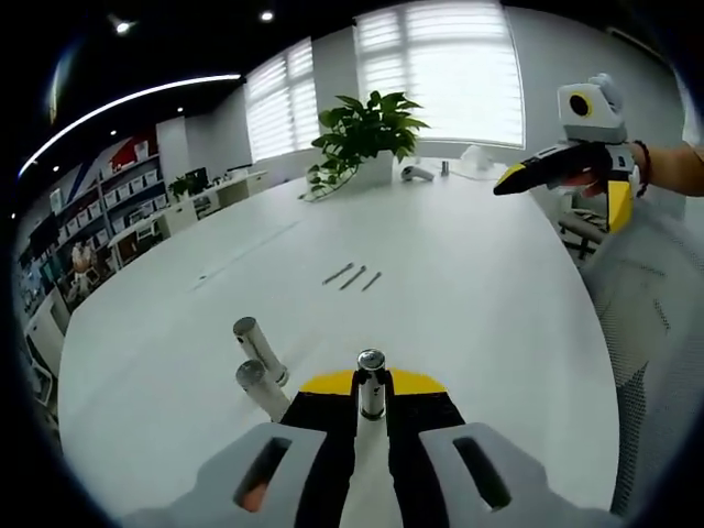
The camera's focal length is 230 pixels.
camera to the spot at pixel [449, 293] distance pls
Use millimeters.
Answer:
Around 255 mm.
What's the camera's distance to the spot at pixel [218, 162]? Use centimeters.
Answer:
Around 406.8 cm.
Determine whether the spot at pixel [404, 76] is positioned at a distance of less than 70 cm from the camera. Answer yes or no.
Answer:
No.
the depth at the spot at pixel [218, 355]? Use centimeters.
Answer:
Around 19.5 cm.
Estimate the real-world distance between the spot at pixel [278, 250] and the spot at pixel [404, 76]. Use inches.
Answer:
Around 98.2 in.
